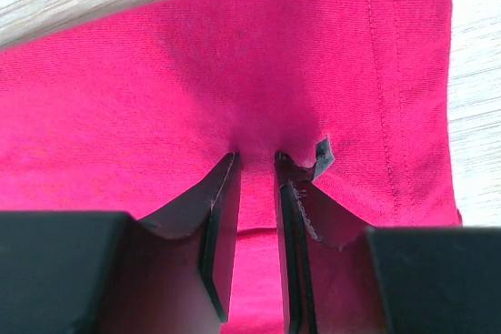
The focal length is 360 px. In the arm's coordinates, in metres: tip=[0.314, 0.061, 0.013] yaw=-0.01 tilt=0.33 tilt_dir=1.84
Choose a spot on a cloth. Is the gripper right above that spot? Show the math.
Cloth: pixel (109, 113)
Spot straight below the gripper: (256, 162)
Error right in the image ≈ -0.058 m
Error up in the image ≈ 0.021 m
Image right, in the arm's axes = (cos(yaw), sin(yaw)) = (cos(-0.01), sin(-0.01)) = (1.000, -0.010)
Image up, in the arm's axes = (-sin(yaw), cos(yaw)) = (0.010, 1.000)
Move = error right · image right + error up · image up = -0.058 · (1.000, -0.010) + 0.021 · (0.010, 1.000) = (-0.058, 0.022) m
Goal = tip + move = (0.314, 0.061) + (-0.058, 0.022) = (0.256, 0.083) m
Length of the move = √((-0.058)² + 0.022²) = 0.062 m
Lined up (within 0.02 m)? 0.062 ≥ 0.02, so no
